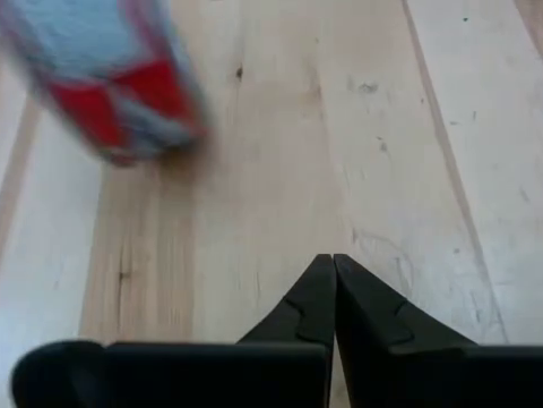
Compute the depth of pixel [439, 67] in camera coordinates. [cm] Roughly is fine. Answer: 14
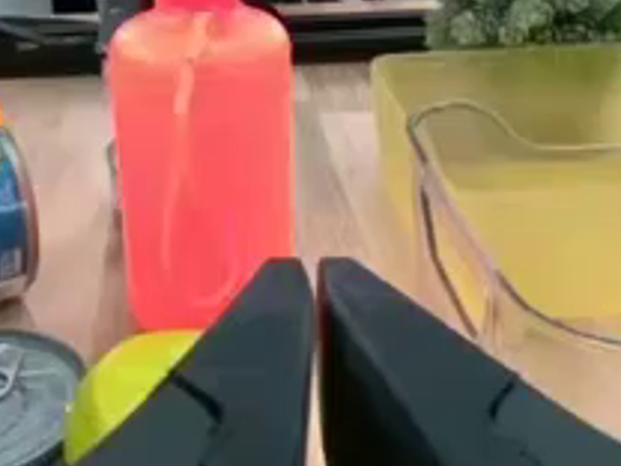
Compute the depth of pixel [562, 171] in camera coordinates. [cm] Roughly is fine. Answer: 41
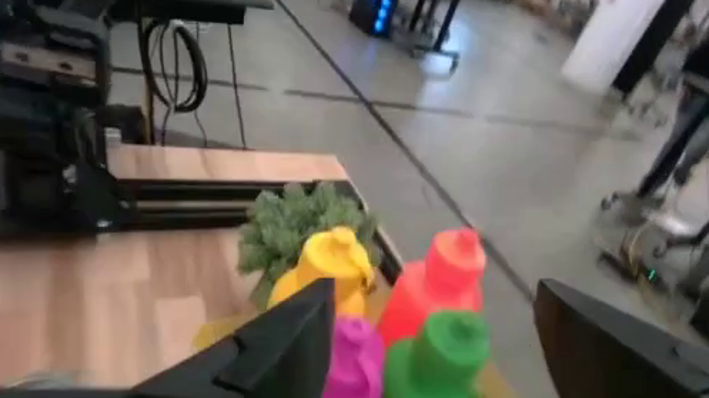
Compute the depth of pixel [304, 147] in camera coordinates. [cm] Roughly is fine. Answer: 273
